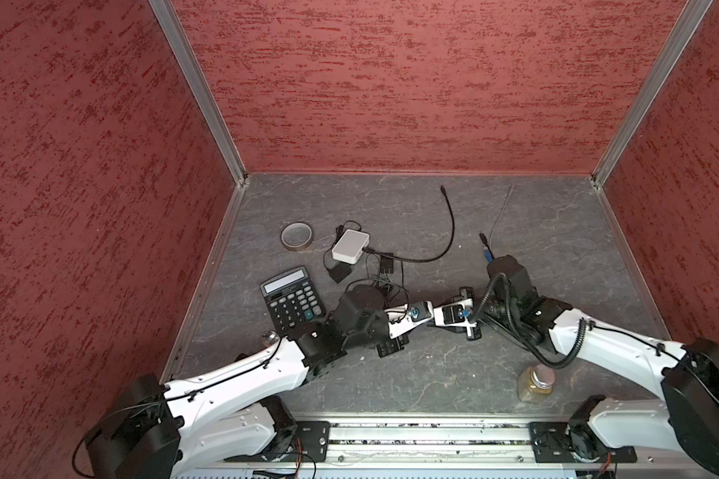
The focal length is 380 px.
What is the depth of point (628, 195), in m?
1.143
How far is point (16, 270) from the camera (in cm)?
54.6
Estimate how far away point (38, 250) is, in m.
0.579
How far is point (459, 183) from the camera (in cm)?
123.0
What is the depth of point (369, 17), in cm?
87.4
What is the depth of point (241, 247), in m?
1.057
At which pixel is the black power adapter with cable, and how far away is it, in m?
(339, 273), 0.990 m
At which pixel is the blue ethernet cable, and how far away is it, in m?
(488, 253), 1.041 m
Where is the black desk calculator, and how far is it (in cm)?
(292, 298), 92.9 cm
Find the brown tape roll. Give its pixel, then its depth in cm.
(296, 235), 108.4 cm
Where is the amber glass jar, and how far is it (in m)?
(535, 384), 0.735 m
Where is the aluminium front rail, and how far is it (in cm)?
(358, 444), 76.4 cm
